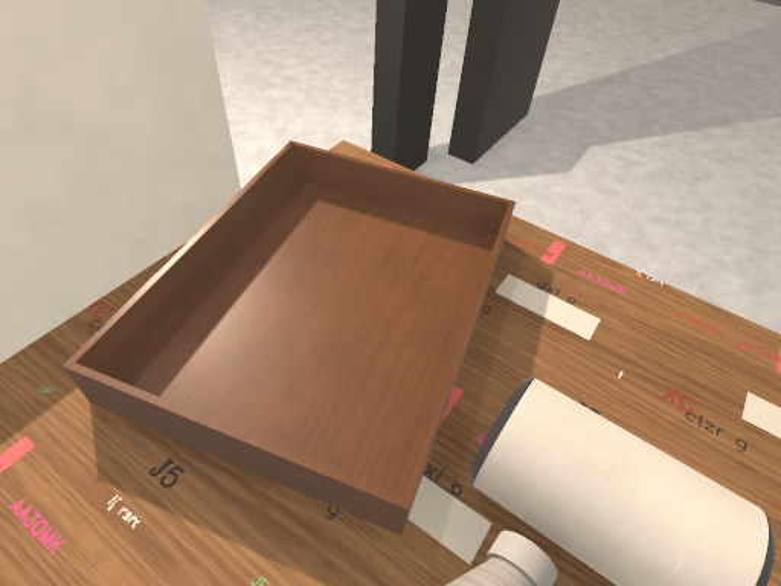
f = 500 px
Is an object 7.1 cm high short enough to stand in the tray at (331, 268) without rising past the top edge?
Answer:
No
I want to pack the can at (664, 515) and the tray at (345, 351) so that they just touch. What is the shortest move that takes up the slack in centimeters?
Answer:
2.2 cm
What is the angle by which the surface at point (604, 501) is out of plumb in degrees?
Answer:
55°
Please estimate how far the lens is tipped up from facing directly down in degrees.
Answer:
42°
